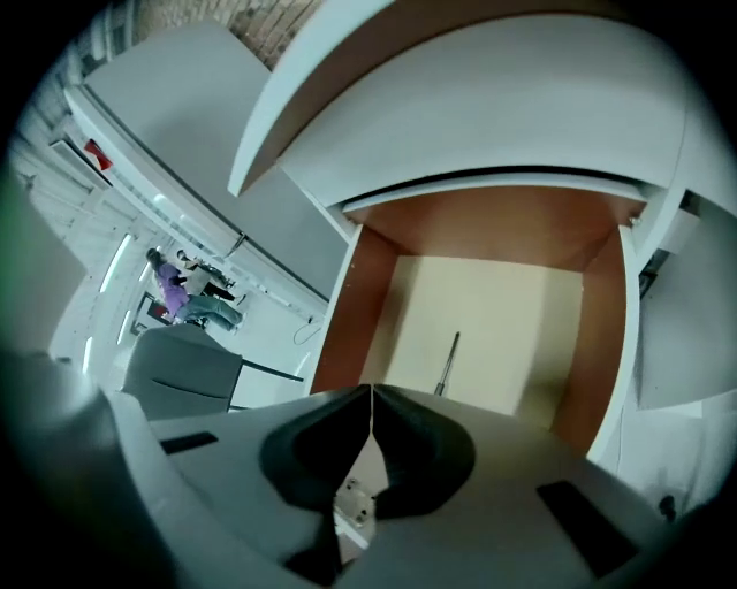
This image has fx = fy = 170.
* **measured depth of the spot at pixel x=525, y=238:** 13.7 cm
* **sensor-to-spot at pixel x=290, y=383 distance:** 114.3 cm
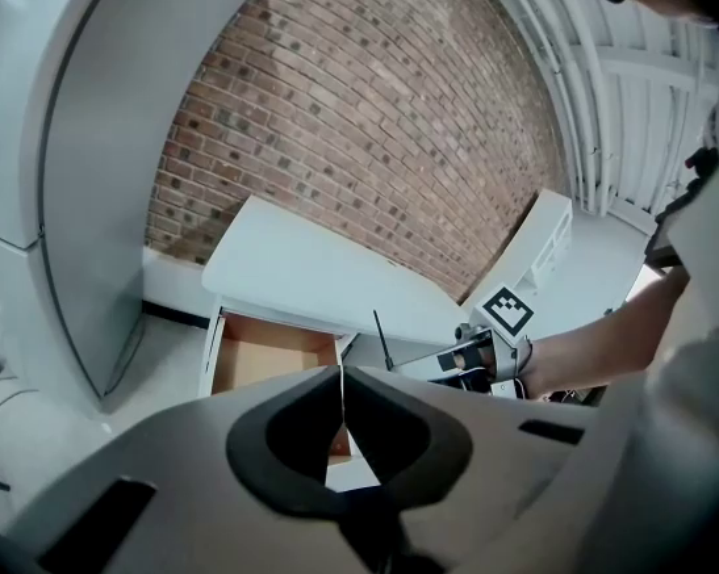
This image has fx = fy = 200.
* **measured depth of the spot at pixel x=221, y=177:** 58.0 cm
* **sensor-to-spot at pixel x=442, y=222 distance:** 112.5 cm
